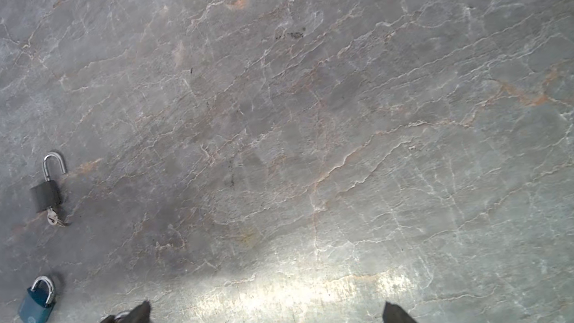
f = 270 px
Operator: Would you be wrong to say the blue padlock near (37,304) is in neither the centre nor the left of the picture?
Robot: Yes.
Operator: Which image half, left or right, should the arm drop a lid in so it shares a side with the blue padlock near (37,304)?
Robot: Left.
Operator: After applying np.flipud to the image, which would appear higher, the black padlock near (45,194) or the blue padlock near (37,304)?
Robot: The blue padlock.
